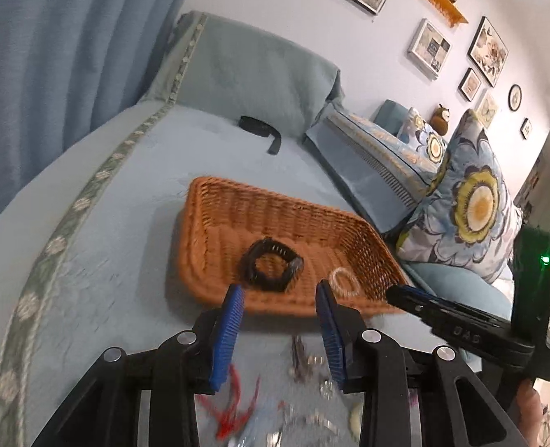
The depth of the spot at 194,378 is 6.4 centimetres.
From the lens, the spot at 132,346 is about 17.3 centimetres away.
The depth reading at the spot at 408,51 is 111.1 centimetres.
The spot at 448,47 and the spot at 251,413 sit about 199.7 centimetres from each other.
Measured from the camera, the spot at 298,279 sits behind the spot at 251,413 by 14.2 centimetres.
